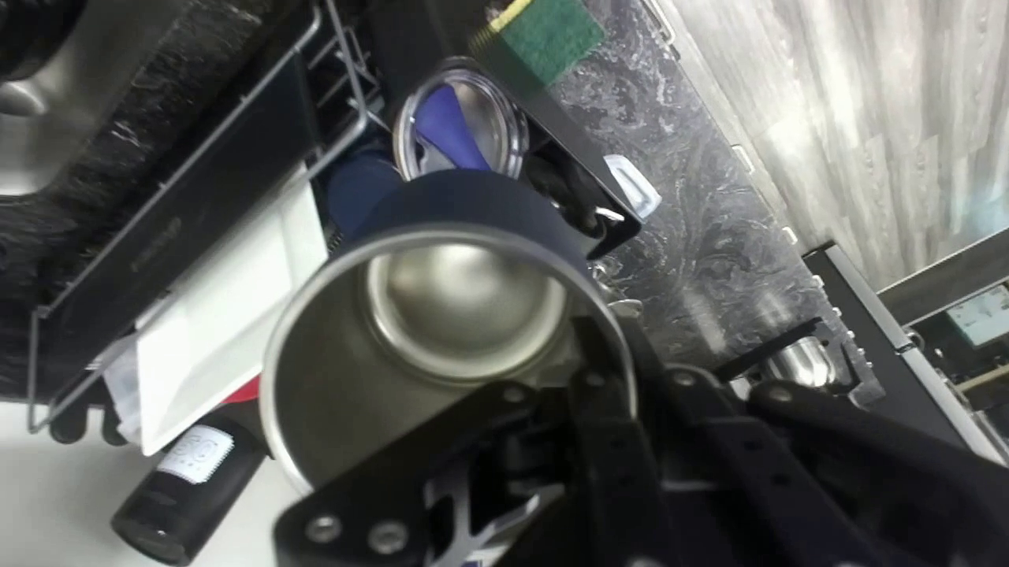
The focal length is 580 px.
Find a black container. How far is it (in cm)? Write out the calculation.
Position in the image: (166, 520)
Opposite edges: (159, 464), (224, 516)
Span in pixels = √((224 − 159)² + (516 − 464)²) = 83 px
True span ≈ 7.3 cm
Depth = focal length × true span / span in pixels = 580 × 7.3 / 83 = 51.0 cm
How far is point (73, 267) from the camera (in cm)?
51.7
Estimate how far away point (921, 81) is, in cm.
231.2
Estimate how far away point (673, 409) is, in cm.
11.9
